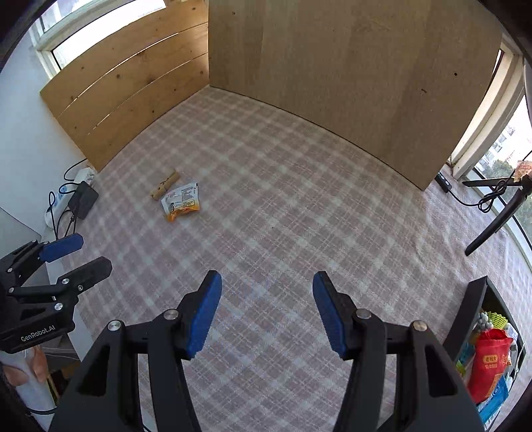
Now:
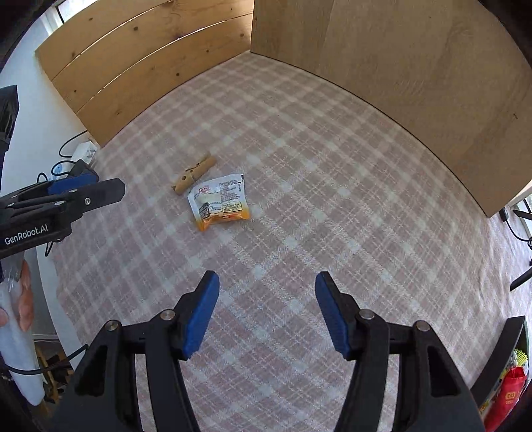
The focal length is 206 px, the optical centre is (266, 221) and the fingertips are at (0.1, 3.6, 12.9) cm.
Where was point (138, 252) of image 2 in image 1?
[129, 243]
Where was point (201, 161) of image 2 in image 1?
[170, 176]
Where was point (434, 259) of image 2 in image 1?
[359, 233]
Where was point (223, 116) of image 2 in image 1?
[186, 143]
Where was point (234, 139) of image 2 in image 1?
[192, 159]
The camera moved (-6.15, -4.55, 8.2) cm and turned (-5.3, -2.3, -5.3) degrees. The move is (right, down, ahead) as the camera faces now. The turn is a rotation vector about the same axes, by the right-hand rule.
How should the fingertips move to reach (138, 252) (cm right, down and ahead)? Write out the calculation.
In image 1: (129, 243)
Lens distortion: too large to triangulate
Depth by eye ≈ 19.1 cm
Right of the camera ≈ -13.9 cm
Down from the camera ≈ 3.4 cm
From the fingertips = (right, down, depth) - fingertips = (-13.9, 3.4, 19.1) - (0.1, 3.6, 12.9) = (-14.0, -0.2, 6.2) cm
Would the fingertips close on that exact spot? no
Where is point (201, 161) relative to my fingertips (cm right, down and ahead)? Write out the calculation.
In image 1: (170, 176)
Lens distortion: too large to triangulate
Depth by eye ≈ 21.5 cm
Right of the camera ≈ -7.2 cm
Down from the camera ≈ -6.7 cm
From the fingertips = (right, down, depth) - fingertips = (-7.2, -6.7, 21.5) - (0.1, 3.6, 12.9) = (-7.3, -10.3, 8.6) cm
Would the fingertips close on that exact spot? no
